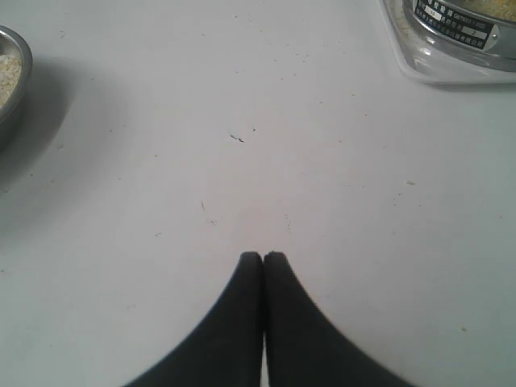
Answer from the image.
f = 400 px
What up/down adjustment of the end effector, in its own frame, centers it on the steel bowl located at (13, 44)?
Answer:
Up by 0.056 m.
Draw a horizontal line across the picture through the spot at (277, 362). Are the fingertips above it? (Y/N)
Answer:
Y.
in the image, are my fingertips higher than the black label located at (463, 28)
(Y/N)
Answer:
N.
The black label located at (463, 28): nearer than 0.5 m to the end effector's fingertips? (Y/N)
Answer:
Y.
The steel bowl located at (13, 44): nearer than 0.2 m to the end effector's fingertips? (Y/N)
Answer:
N.
